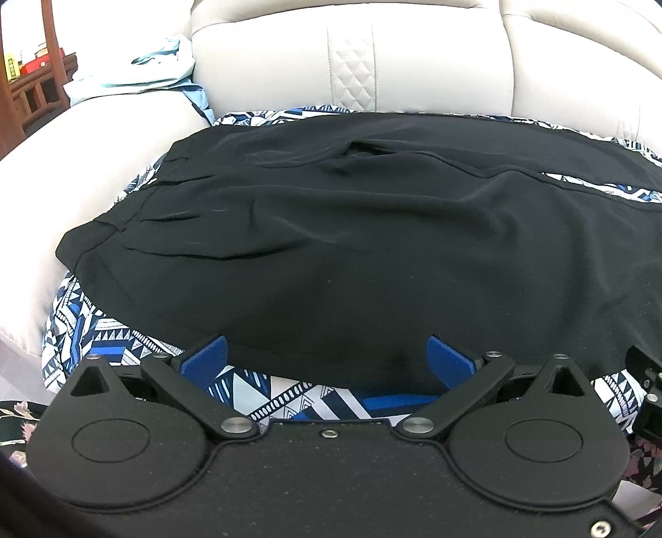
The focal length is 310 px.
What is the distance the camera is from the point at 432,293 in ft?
0.690

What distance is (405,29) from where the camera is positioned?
45.0cm

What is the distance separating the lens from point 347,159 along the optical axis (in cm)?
30.4

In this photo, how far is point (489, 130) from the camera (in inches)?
15.26

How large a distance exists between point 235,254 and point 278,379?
0.111 metres

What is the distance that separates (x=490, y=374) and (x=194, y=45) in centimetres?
78.8

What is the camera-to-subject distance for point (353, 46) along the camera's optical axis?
1.560 ft

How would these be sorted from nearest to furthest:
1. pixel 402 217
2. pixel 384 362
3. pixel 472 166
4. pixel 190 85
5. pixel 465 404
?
pixel 465 404 → pixel 384 362 → pixel 402 217 → pixel 472 166 → pixel 190 85

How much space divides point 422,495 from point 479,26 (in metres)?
0.705

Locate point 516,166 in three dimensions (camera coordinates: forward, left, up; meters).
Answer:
(0.282, -0.204, 0.102)

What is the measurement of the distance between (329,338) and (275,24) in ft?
1.999

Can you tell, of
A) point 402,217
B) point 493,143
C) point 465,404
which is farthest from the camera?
point 493,143

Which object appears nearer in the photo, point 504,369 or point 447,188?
point 504,369

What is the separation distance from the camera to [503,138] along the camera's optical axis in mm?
362

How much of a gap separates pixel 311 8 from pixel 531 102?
497 millimetres

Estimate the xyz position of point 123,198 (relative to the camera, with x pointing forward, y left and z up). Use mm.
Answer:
(353, 285, 84)

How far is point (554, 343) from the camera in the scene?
0.562 ft

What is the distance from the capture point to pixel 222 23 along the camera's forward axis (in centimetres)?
50.4

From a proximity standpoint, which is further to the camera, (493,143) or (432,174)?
(493,143)

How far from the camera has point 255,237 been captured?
0.846 feet

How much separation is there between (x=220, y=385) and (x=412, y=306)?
0.474 ft

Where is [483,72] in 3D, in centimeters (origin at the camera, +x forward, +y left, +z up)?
(47.0, -30.3, 36.8)

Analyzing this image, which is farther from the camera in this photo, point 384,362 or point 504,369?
point 384,362
